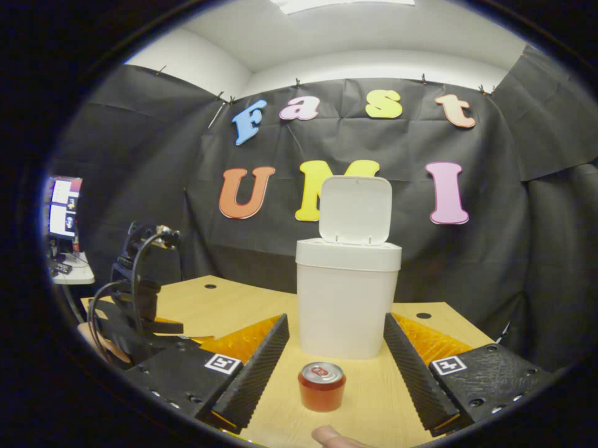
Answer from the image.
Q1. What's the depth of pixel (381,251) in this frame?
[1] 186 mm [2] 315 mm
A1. 2

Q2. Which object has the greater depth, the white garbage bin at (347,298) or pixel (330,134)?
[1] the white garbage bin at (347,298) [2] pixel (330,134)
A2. 2

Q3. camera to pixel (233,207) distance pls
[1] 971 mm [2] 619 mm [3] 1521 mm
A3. 1

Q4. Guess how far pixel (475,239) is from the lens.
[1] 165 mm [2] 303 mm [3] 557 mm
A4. 3

